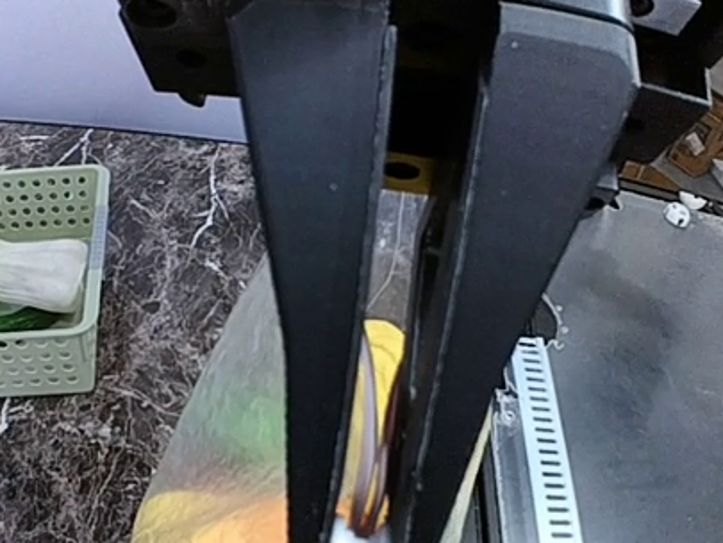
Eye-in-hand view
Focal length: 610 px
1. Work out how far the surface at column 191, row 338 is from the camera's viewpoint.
around 0.505 m
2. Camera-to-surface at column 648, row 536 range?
around 0.431 m
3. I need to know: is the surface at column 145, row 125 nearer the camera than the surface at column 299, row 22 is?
no
